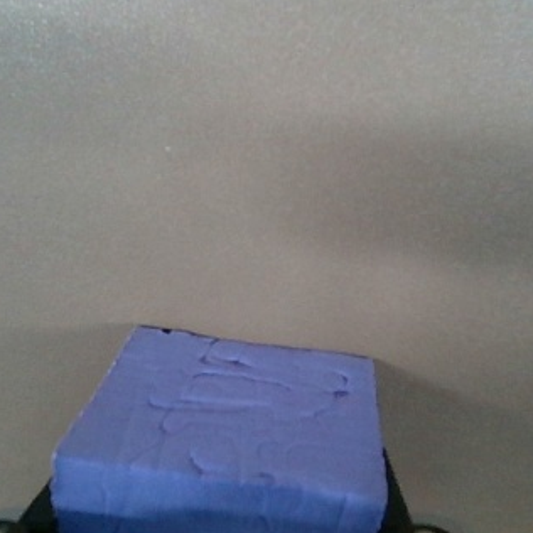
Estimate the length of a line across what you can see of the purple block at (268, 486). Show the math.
Actual size ≈ 6.1 cm
Edges: (53, 486), (385, 486)
Size in pixels = 385 − 53 = 332 px
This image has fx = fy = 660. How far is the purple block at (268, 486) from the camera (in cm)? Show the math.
Distance = focal length × actual size ÷ size in pixels = 660 × 6.1 ÷ 332 = 12.1 cm
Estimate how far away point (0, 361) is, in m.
0.178
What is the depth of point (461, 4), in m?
0.143
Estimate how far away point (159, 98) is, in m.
0.154
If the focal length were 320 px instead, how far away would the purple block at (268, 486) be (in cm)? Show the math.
Distance = focal length × actual size ÷ size in pixels = 320 × 6.1 ÷ 332 = 5.9 cm
